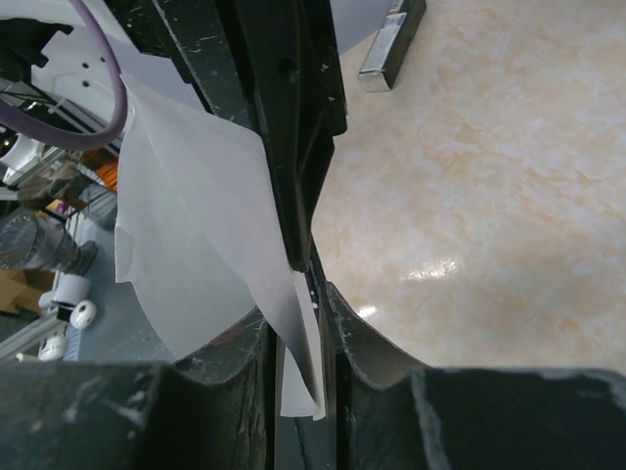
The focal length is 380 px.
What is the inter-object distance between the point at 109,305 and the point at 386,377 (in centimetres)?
73.6

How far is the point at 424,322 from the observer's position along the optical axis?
0.409m

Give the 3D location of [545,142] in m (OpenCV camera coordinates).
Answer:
(0.265, -0.109, 0.433)

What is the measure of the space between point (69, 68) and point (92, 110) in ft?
0.162

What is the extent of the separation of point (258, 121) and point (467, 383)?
138 mm

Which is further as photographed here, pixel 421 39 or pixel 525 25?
pixel 421 39

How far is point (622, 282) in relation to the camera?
33.7 centimetres

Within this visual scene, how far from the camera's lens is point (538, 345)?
34.7cm

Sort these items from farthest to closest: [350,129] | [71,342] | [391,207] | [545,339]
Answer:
1. [71,342]
2. [350,129]
3. [391,207]
4. [545,339]

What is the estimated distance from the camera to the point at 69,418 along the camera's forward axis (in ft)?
0.103

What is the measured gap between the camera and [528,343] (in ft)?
1.153

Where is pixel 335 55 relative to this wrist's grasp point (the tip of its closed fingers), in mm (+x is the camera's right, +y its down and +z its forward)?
(14, -102, 22)

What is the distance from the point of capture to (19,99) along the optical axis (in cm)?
57.9

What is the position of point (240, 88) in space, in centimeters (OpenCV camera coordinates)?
(-2.8, -5.8, 14.8)

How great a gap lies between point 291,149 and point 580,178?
377 millimetres

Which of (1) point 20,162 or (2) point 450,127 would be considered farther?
(1) point 20,162

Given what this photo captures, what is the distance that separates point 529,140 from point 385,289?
0.793ft

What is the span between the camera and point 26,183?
3.963 feet

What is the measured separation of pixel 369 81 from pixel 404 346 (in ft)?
1.338

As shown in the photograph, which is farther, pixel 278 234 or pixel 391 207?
pixel 391 207

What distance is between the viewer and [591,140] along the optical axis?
1.338 ft

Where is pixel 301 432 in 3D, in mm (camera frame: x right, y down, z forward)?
(-12, 211, 414)

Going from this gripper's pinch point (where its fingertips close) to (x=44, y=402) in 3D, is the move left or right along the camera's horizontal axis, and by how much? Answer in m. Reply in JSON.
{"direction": "left", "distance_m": 0.019}

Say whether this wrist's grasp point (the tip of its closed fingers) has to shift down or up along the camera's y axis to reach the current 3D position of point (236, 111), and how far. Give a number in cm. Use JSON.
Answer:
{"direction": "up", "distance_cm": 7.0}

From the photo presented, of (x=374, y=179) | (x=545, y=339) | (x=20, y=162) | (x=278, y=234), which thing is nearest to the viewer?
(x=278, y=234)

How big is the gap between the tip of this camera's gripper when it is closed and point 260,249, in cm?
3.0

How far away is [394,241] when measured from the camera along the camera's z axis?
0.472 meters
